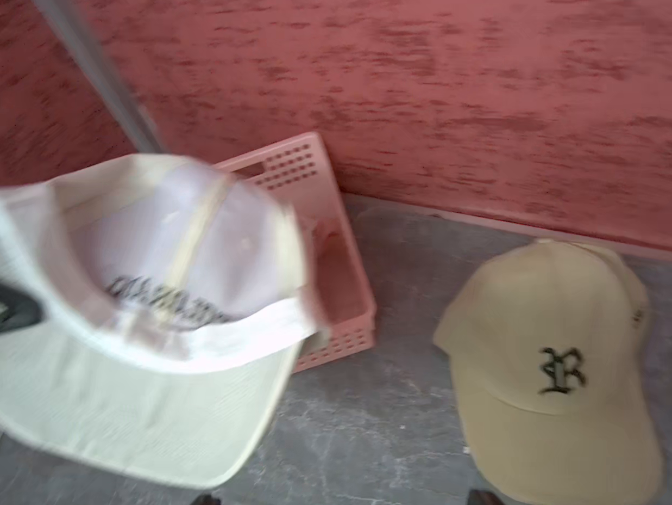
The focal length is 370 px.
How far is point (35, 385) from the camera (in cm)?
23.3
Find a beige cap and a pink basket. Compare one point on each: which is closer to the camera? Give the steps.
Beige cap: pixel (542, 328), depth: about 32.8 cm
Pink basket: pixel (289, 167), depth: about 58.8 cm
Compare the depths: 32.8 < 58.8
Closer to the camera: beige cap
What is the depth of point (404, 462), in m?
0.375
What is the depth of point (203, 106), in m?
0.626
